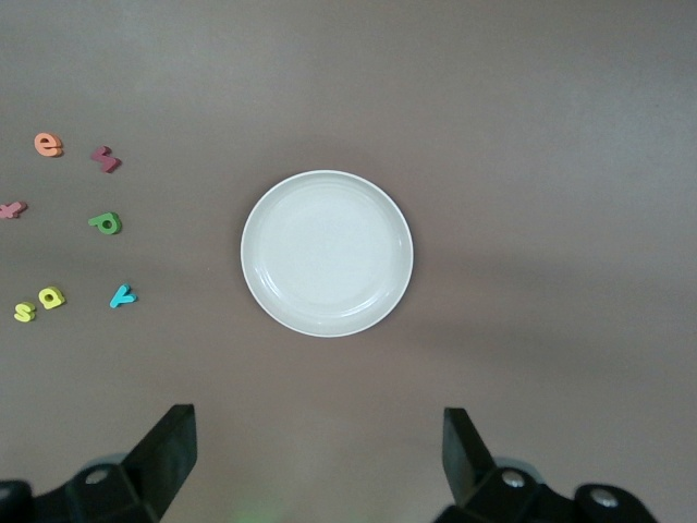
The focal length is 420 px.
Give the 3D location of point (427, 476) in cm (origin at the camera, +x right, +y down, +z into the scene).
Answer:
(10.7, 30.0, 58.9)

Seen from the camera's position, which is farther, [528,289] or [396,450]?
[396,450]

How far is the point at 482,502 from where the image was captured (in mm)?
96

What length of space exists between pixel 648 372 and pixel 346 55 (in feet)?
1.766

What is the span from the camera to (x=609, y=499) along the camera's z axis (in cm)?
9.4

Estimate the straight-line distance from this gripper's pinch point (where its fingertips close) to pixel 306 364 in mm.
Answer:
395

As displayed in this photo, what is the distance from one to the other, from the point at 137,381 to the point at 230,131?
1.168ft

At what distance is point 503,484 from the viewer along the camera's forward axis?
10.2 centimetres

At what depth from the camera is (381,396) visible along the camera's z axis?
558 millimetres

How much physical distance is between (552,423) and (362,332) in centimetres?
28.6

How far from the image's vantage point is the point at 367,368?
0.549 meters

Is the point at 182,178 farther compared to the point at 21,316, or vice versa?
the point at 21,316

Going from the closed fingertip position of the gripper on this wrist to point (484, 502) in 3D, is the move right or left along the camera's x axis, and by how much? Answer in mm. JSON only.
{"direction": "right", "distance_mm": 41}

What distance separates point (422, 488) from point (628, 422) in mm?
293

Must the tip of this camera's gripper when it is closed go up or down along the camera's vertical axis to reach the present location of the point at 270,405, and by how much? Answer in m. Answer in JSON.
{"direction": "down", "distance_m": 0.133}

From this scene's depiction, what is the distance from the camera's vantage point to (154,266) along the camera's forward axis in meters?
0.520

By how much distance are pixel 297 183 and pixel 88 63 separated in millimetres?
264

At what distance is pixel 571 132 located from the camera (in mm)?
464

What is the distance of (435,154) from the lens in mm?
475

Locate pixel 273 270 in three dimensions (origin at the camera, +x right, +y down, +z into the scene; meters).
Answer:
(-0.094, 0.009, 0.510)

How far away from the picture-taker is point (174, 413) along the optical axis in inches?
5.51

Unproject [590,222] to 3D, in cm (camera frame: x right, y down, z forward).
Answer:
(28.0, -4.7, 49.0)

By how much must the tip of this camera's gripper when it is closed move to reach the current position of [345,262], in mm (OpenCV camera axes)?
(4, -61, 344)

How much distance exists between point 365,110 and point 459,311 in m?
0.263
